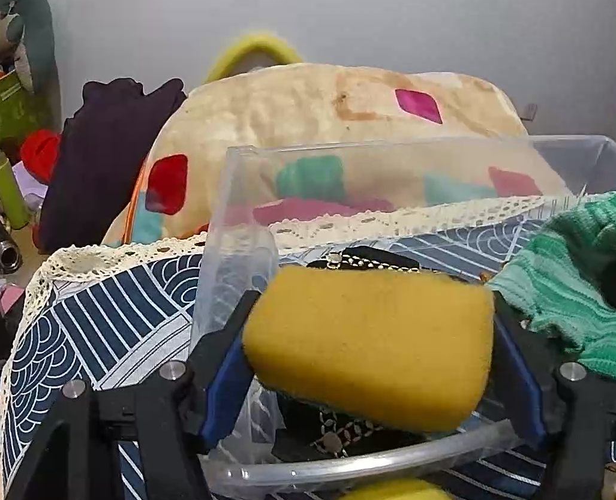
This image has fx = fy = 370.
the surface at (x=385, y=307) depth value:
95 millimetres
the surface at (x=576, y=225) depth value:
103 millimetres
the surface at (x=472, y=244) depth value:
226 millimetres
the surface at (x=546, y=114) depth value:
1467 millimetres
